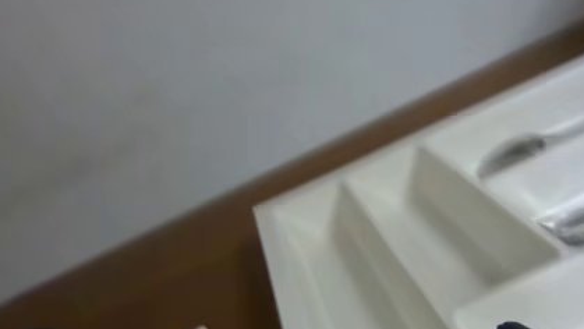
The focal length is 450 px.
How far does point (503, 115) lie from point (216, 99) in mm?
342

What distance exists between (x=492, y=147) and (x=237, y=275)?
0.929 ft

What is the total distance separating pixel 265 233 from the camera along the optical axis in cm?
41.3

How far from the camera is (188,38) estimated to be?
56.8cm

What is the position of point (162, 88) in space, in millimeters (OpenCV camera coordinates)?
(-166, -96, 578)

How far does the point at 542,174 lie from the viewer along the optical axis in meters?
0.355

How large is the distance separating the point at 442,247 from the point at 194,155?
357 mm

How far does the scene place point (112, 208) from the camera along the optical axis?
60.9 centimetres

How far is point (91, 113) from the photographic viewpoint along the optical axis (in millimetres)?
568

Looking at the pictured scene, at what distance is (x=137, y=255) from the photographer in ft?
1.885

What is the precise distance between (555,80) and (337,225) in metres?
0.249

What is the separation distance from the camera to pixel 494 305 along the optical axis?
259mm

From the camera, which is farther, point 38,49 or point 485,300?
point 38,49

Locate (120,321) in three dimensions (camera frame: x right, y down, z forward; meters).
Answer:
(-0.181, 0.166, 0.463)

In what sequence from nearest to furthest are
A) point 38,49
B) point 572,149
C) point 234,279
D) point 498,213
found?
point 498,213 < point 572,149 < point 234,279 < point 38,49

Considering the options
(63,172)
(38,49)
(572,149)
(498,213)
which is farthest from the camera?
(63,172)

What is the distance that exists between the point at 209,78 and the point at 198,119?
55mm

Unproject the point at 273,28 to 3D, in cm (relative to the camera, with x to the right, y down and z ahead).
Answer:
(-2.4, -17.2, 58.6)

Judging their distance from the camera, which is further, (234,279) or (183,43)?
(183,43)

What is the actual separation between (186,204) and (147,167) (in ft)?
0.242

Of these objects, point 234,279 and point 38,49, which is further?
point 38,49

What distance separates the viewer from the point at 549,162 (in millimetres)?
354

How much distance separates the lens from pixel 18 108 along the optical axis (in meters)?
0.549
